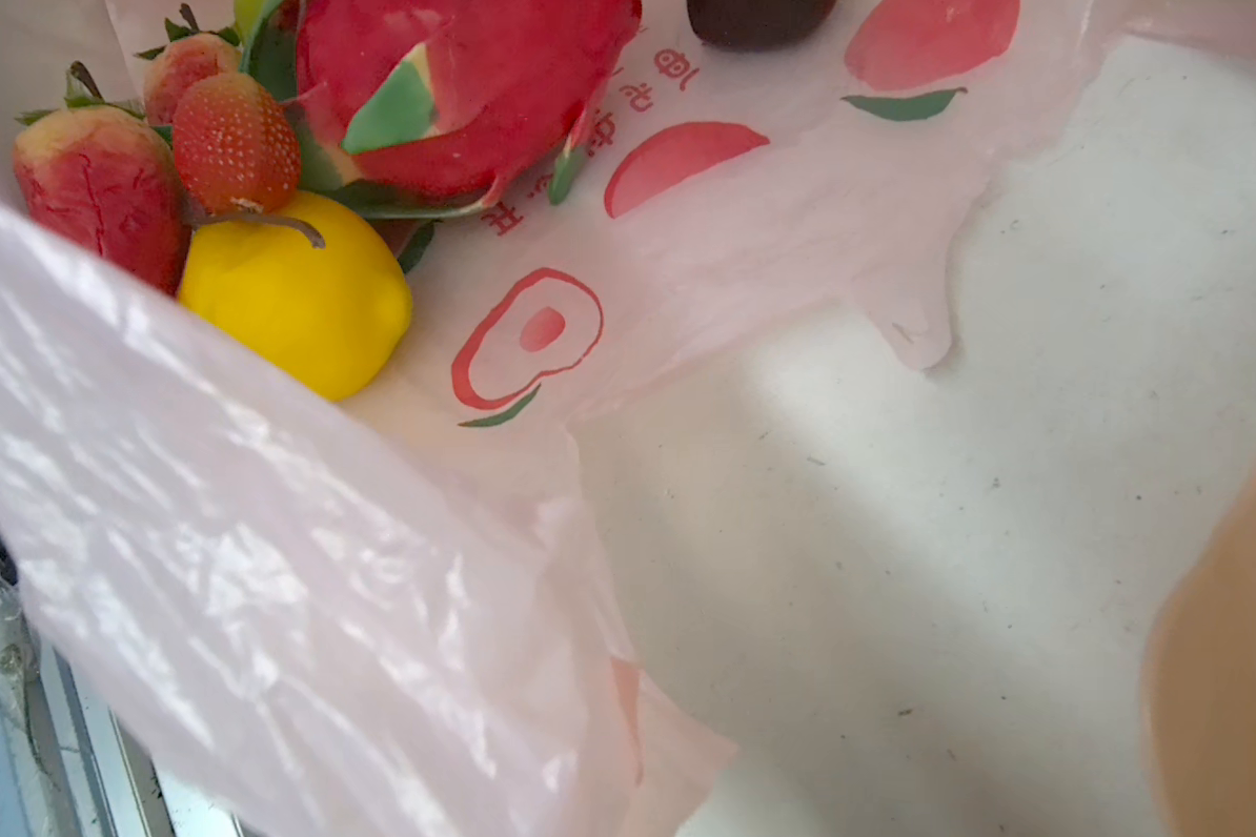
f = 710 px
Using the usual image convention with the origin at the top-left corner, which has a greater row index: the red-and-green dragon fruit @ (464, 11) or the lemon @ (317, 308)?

The lemon.

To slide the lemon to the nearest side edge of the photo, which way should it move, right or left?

Left.

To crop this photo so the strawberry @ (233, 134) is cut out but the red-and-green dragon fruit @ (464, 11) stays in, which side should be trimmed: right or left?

Left.

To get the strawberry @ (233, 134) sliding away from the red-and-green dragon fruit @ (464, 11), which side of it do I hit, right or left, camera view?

Right.

